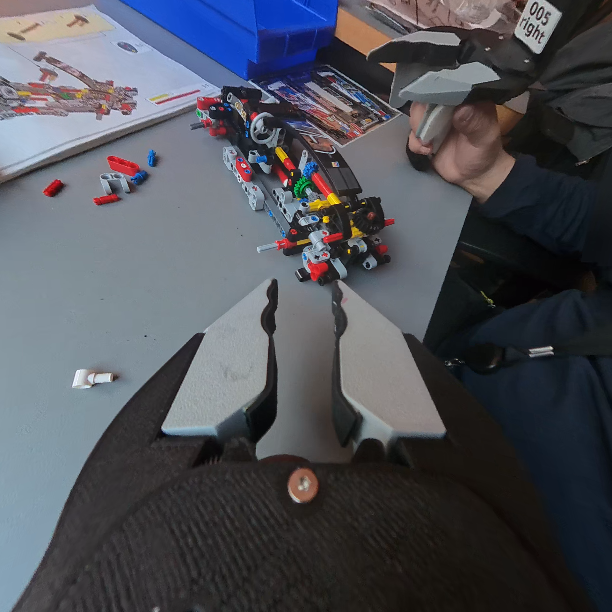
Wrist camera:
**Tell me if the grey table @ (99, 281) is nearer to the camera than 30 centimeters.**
Yes.

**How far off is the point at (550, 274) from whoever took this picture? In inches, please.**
14.2 inches.

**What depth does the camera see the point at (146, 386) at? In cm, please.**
7.4 centimeters.

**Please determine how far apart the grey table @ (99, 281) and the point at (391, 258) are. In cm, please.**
23.3 centimeters.

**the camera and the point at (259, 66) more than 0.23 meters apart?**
Yes.

